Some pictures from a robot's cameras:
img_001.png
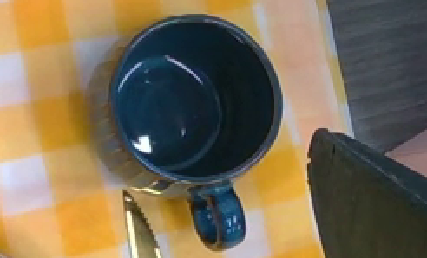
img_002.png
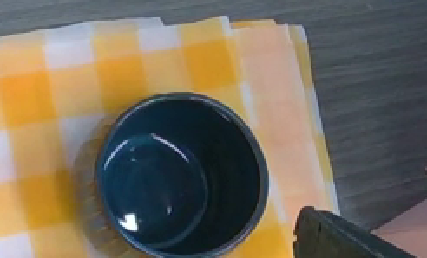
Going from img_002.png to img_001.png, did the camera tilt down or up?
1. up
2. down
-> 2
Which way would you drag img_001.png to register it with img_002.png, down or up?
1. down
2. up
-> 1
